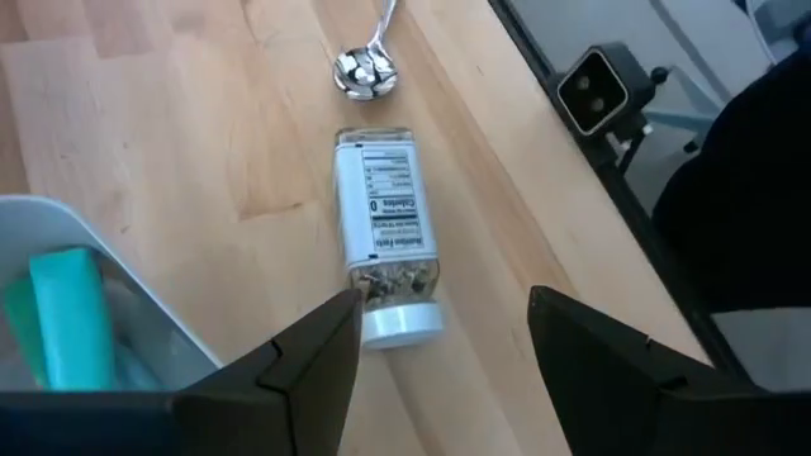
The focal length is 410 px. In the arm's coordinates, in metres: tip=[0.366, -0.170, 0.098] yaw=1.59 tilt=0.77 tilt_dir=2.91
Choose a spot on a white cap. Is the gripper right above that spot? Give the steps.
White cap: at (399, 322)
Going straight down, the gripper lands at: (395, 339)
Gap right in the image ≈ 0.001 m
Gap up in the image ≈ 0.007 m
Image right, in the arm's axes = (cos(yaw), sin(yaw)) = (cos(1.59), sin(1.59)) = (-0.019, 1.000)
Image up, in the arm's axes = (-sin(yaw), cos(yaw)) = (-1.000, -0.019)
Move = gap right × image right + gap up × image up = 0.001 × (-0.019, 1.000) + 0.007 × (-1.000, -0.019) = (-0.007, 0.001) m
Goal = tip + move = (0.366, -0.170) + (-0.007, 0.001) = (0.359, -0.169) m
Distance to move = √((-0.007)² + 0.001²) = 0.007 m
Lined up (within 0.02 m)? 0.007 < 0.02, so yes
